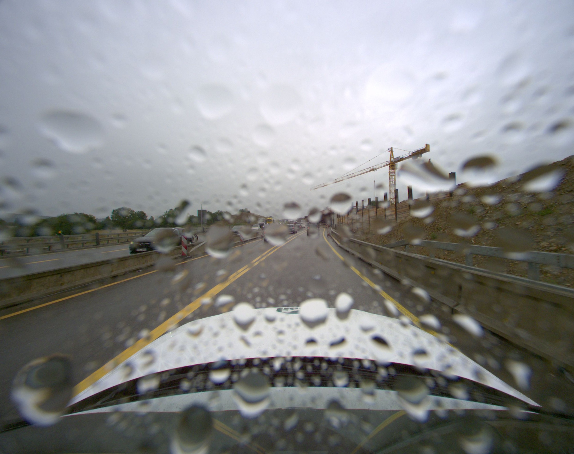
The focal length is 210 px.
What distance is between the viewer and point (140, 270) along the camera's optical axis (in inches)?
317

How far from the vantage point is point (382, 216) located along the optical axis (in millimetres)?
33187

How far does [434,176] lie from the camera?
44678 mm

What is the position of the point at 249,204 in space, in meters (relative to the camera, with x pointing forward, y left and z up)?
(20.17, 3.86, 1.93)

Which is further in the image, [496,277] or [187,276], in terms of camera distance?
[187,276]

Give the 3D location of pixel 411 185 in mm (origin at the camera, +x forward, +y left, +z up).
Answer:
(25721, -14452, 4791)

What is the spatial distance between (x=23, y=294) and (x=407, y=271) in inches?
352

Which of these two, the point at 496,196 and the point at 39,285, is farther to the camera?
the point at 496,196

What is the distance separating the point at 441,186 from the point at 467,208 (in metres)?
36.2

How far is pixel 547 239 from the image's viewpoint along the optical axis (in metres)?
6.53

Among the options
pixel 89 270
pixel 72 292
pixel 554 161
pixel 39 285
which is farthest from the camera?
pixel 554 161

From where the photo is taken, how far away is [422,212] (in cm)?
1732

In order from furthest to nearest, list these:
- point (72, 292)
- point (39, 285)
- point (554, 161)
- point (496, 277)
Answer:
point (554, 161) > point (72, 292) > point (39, 285) > point (496, 277)

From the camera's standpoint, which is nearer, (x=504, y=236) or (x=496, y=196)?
(x=504, y=236)

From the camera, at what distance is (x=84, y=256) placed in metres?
12.6

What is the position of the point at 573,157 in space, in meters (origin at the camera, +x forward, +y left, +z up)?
(9.17, -12.07, 2.86)

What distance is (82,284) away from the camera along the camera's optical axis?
5.71 meters

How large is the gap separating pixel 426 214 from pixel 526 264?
41.0 ft

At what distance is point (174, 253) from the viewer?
421 inches

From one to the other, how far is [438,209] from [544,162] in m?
5.04

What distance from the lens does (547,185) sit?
8783 millimetres

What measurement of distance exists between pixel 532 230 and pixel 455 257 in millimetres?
2423

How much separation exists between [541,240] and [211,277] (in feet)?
42.1
